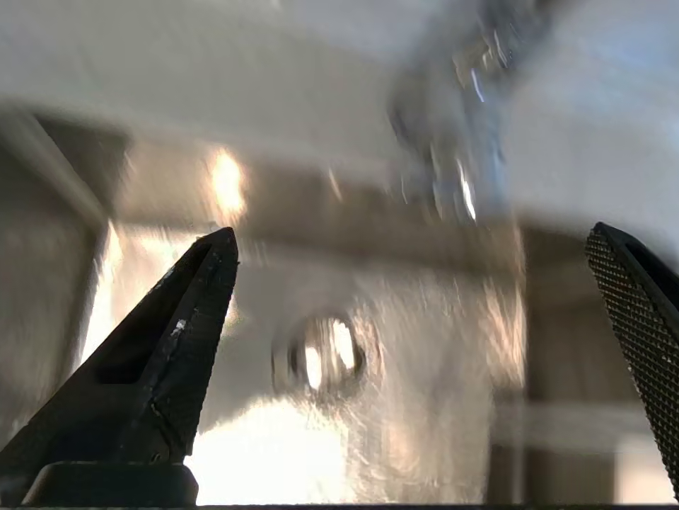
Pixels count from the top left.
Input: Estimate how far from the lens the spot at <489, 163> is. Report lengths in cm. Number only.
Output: 31.5
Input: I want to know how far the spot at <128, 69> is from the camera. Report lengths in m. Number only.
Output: 0.248
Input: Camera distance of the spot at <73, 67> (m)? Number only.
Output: 0.240
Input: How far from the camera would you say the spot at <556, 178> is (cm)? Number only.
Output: 34.0
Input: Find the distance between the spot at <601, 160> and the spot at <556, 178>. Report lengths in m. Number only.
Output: 0.055
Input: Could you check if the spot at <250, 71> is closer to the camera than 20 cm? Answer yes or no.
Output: no
